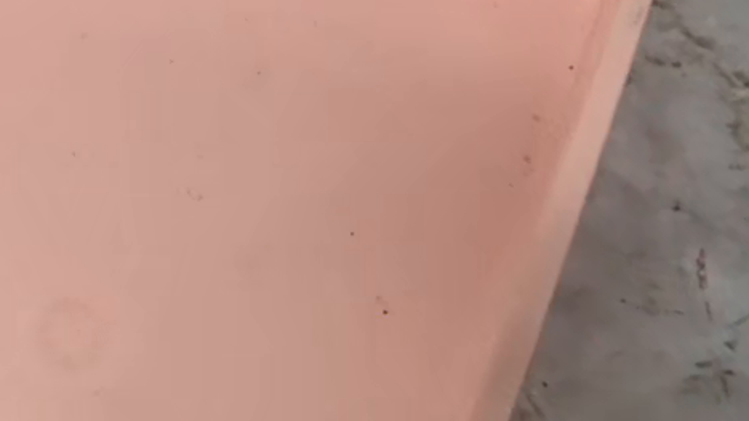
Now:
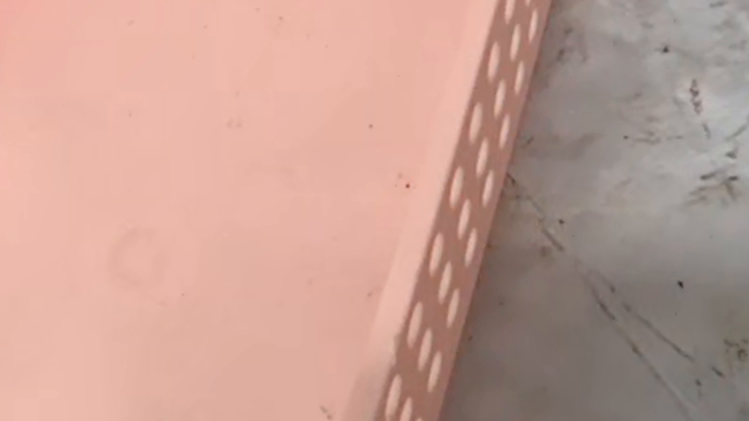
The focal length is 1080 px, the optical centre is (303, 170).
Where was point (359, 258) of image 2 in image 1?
[322, 385]
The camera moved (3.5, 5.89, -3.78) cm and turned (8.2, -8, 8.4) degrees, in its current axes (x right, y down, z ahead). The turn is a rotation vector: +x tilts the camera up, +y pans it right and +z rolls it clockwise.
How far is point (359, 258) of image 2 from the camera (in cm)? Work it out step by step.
In image 1: (322, 385)
Lens distortion: small, but non-square pixels can throw off triangulation
Estimated depth ~ 28.4 cm
